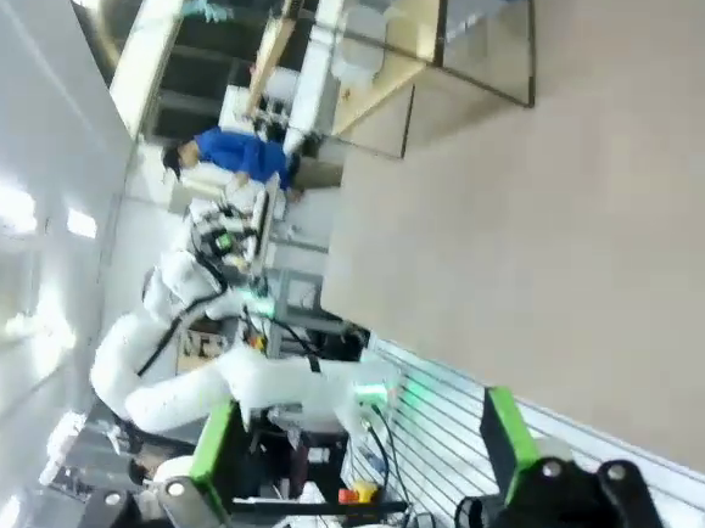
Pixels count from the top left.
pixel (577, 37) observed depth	45.7cm.
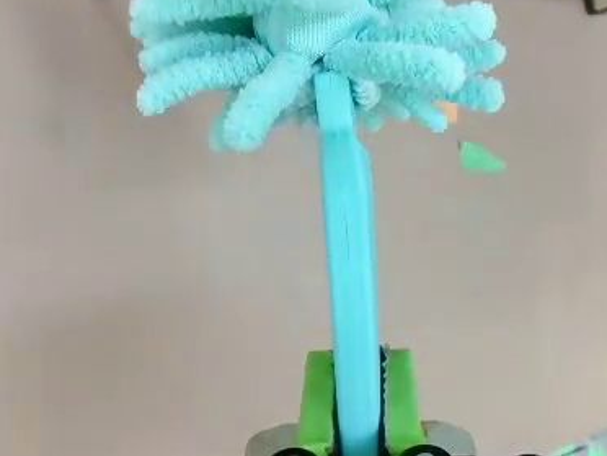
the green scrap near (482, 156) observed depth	41.5cm.
